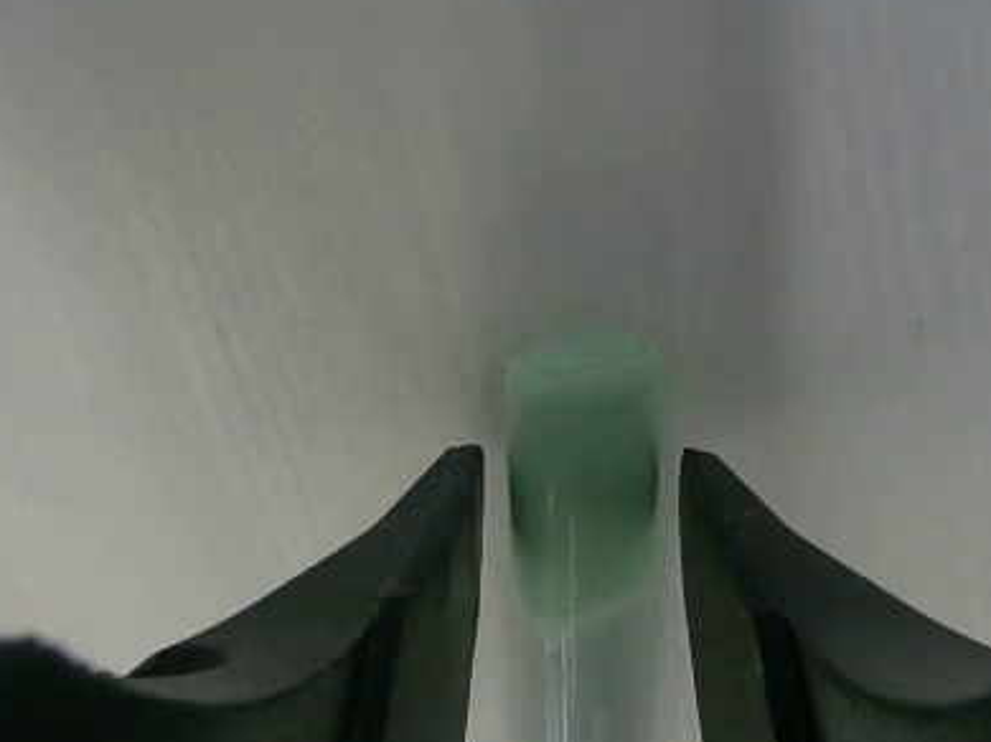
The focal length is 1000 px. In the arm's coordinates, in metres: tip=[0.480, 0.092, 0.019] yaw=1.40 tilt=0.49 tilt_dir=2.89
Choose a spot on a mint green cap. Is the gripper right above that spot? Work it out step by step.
Mint green cap: at (583, 405)
Where the gripper would land: (580, 473)
Offset right in the picture ~ 0.001 m
Offset up in the picture ~ 0.013 m
Picture right, in the arm's axes = (cos(yaw), sin(yaw)) = (cos(1.40), sin(1.40)) = (0.170, 0.985)
Picture up, in the arm's axes = (-sin(yaw), cos(yaw)) = (-0.985, 0.170)
Move = offset right * picture right + offset up * picture up = 0.001 * (0.170, 0.985) + 0.013 * (-0.985, 0.170) = (-0.013, 0.003) m
New position = tip + move = (0.480, 0.092) + (-0.013, 0.003) = (0.467, 0.095) m
Length of the move = sqrt((-0.013)**2 + 0.003**2) = 0.013 m
Lined up (within 0.02 m)? 0.013 < 0.02, so yes
